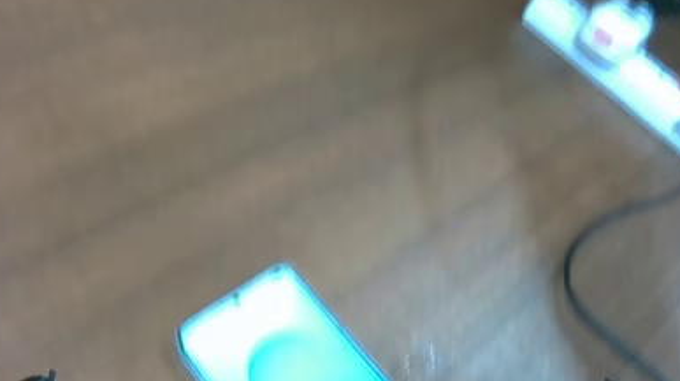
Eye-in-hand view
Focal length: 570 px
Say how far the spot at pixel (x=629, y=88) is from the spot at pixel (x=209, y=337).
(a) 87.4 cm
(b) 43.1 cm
b
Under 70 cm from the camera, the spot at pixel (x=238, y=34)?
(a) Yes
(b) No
a
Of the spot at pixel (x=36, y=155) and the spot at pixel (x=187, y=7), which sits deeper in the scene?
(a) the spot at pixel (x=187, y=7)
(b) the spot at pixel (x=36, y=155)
a
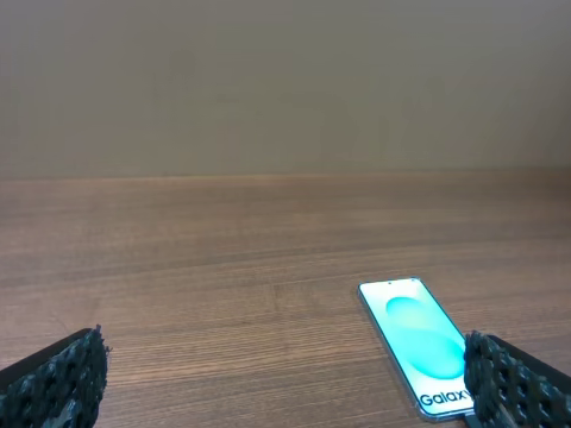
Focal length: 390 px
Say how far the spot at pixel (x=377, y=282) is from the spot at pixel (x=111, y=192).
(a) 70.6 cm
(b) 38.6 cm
b
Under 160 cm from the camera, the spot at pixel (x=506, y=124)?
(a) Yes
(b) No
a
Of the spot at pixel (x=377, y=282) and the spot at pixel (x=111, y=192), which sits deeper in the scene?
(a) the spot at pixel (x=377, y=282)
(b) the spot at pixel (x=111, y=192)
b
